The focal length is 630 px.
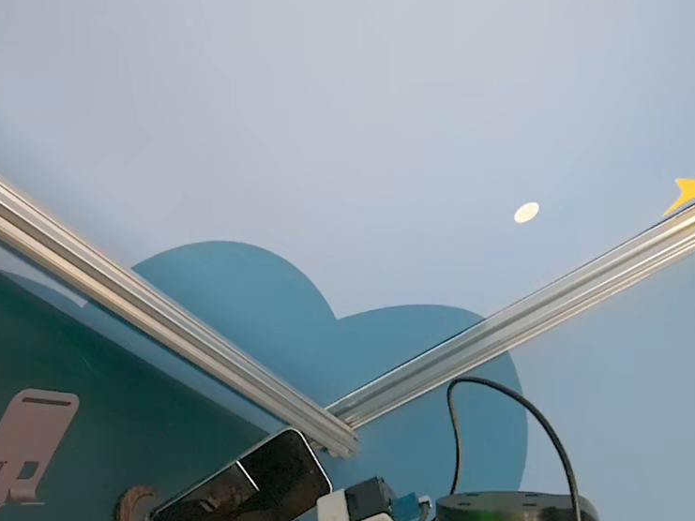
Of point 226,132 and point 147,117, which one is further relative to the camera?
point 226,132

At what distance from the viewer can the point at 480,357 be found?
0.838 metres

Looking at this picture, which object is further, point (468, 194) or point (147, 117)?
point (468, 194)

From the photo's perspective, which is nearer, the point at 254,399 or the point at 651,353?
the point at 254,399

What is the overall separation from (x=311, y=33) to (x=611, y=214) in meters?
0.416

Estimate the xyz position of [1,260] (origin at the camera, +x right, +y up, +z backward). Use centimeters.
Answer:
(-30.8, 0.5, -52.6)

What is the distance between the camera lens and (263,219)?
61.2 cm

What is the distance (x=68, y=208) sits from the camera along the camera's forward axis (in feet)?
1.726

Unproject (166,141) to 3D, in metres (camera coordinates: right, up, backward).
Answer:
(-0.149, 0.088, -0.524)

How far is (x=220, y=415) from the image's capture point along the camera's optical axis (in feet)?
2.477

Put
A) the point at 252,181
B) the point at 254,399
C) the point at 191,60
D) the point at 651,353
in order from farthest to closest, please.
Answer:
the point at 651,353 → the point at 254,399 → the point at 252,181 → the point at 191,60

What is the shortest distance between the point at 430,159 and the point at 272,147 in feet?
0.499

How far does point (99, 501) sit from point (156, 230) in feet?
0.774

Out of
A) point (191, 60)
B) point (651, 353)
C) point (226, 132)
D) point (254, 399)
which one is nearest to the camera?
point (191, 60)

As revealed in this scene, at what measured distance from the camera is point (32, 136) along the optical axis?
47.6cm

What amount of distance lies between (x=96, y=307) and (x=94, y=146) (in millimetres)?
169

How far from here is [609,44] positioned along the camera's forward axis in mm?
620

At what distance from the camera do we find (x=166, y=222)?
57.4 centimetres

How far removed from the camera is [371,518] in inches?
14.05

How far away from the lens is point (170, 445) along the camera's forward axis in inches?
24.49

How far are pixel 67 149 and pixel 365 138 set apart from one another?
25.1cm

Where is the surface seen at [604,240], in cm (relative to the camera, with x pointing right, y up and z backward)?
(27.2, 0.8, -80.8)

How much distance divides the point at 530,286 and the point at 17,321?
584 mm
